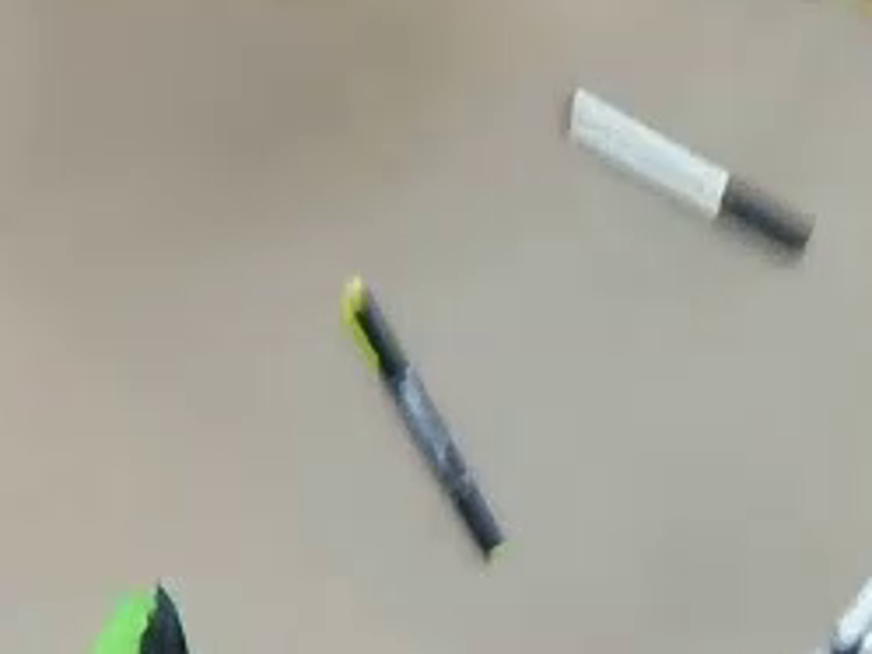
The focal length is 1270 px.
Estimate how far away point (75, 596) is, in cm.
48.6
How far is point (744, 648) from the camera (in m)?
0.53
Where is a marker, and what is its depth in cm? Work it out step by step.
Pixel: (600, 131)
Opposite edges: (572, 113), (804, 243)
Size in pixels = √((804 − 572)² + (243 − 113)²) = 266 px
Actual size ≈ 13.3 cm
Distance = focal length × actual size ÷ size in pixels = 1270 × 13.3 ÷ 266 = 63.5 cm
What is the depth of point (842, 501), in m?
0.57
